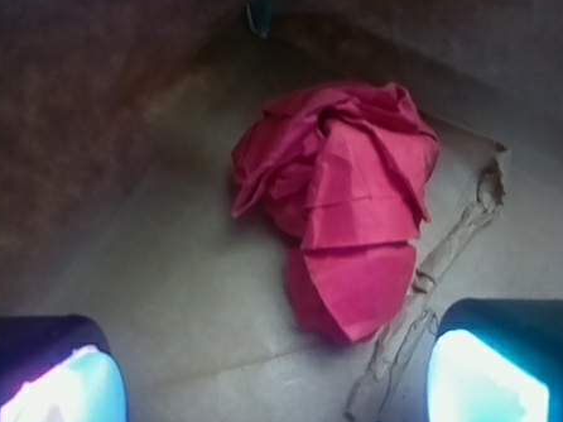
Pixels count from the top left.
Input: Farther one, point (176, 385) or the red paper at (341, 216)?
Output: Point (176, 385)
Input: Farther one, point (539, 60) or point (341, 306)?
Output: Point (539, 60)
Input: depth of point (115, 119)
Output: 12.8 cm
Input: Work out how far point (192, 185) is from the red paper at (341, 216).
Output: 6.1 cm
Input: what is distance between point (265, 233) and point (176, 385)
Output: 5.0 cm
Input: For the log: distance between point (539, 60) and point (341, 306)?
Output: 10.4 cm
